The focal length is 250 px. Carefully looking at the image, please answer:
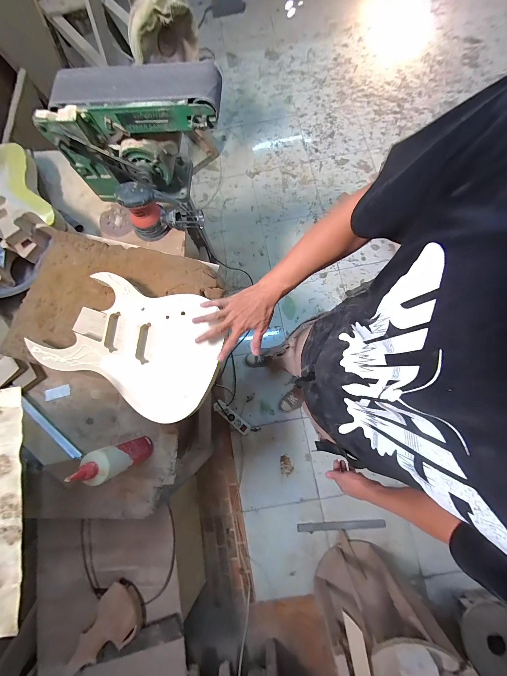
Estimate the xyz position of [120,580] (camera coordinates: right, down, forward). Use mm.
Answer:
(-506, 924, 942)

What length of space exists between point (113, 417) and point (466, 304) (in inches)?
31.72

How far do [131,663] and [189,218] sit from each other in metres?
1.588

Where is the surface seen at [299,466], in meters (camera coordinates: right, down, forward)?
(0.236, 0.666, 1.281)

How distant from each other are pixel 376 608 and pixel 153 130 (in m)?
1.844

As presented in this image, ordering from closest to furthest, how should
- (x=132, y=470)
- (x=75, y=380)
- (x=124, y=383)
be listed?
1. (x=124, y=383)
2. (x=132, y=470)
3. (x=75, y=380)

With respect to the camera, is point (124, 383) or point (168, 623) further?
point (168, 623)

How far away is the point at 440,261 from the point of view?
202mm

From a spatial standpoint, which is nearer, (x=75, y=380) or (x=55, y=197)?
(x=75, y=380)

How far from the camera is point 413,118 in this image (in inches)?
67.76

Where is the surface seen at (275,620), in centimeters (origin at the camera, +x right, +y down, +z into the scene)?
(10.4, 131.6, 115.2)

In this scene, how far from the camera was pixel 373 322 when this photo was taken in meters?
0.283

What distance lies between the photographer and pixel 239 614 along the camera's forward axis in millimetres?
1159

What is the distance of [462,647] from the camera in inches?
38.02

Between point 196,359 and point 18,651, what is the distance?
4.841 ft

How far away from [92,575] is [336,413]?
1250 millimetres

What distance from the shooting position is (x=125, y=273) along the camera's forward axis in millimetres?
656

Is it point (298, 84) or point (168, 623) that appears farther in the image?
point (298, 84)

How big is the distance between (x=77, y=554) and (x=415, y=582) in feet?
4.955

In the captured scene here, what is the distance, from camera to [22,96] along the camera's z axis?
108.1 cm

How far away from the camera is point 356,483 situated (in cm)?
57.4

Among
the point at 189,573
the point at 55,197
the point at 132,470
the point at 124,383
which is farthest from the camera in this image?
the point at 189,573

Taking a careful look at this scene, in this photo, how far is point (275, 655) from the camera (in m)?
1.058
